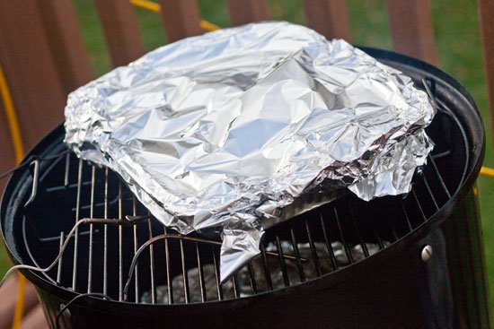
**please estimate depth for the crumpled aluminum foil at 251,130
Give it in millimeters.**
The depth is 1041 mm.

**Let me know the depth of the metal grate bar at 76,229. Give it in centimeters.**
It's roughly 104.9 cm from the lens.

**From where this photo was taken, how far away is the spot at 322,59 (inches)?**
The camera is 45.4 in from the spot at 322,59.

